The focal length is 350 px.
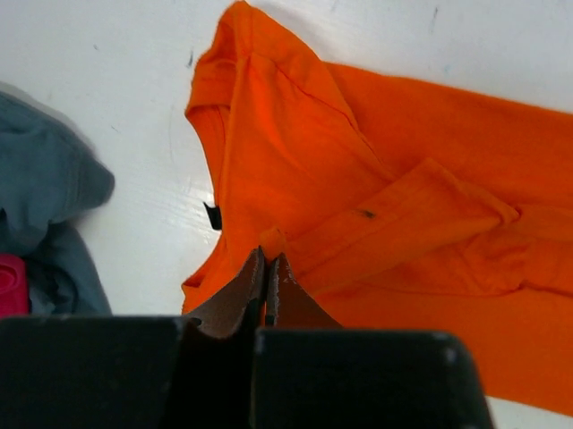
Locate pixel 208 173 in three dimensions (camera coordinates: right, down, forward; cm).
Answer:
(-5.8, -3.2, 26.3)

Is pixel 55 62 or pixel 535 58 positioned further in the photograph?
pixel 55 62

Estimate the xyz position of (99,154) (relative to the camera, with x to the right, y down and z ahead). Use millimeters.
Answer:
(-142, -48, 267)

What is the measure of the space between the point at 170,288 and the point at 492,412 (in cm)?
28.5

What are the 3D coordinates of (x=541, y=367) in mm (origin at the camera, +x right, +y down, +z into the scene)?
(199, 117, 269)

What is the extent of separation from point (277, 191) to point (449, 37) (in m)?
0.154

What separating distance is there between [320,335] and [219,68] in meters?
0.232

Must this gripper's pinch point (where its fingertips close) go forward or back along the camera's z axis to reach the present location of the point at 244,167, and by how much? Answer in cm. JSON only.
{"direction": "forward", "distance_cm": 9.4}

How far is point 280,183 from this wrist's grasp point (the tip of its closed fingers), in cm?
10.6

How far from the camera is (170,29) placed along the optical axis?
0.242 metres

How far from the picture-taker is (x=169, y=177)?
26.7 centimetres

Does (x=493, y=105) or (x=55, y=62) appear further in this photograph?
(x=55, y=62)

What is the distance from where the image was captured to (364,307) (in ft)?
0.881

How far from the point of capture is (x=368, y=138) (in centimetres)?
24.2

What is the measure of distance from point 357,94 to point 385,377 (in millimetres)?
232

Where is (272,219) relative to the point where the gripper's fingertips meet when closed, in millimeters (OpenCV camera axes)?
(-3, -16, 100)

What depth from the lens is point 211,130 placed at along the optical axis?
0.249 m

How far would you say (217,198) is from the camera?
254mm

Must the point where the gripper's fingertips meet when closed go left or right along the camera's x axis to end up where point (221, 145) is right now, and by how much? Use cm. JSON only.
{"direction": "left", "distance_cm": 3.9}

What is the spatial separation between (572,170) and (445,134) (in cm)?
8.8

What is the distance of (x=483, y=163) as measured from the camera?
240mm

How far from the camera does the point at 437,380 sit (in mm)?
31

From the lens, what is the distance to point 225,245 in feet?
0.880

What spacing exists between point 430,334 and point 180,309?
0.935 ft
